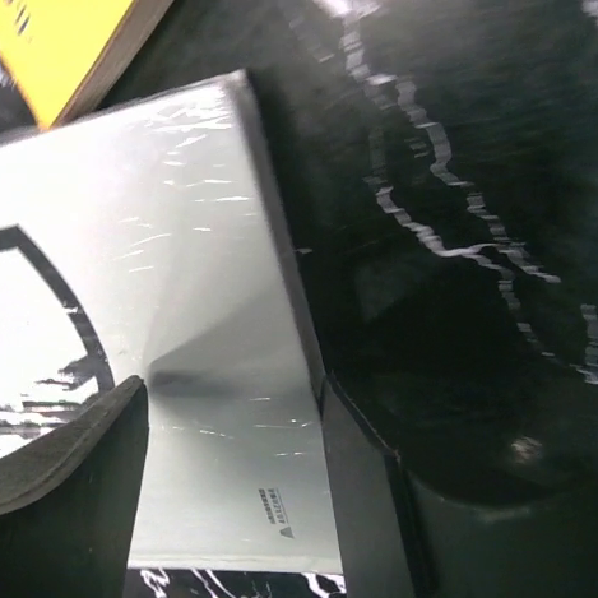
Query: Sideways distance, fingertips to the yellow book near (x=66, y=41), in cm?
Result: That's 3.2 centimeters left.
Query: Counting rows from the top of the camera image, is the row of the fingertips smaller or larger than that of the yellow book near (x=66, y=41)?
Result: The row number is larger for the fingertips.
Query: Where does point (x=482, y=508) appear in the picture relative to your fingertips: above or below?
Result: Point (x=482, y=508) appears below the fingertips in the picture.
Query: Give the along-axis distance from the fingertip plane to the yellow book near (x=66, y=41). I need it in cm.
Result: About 4.8 centimeters.
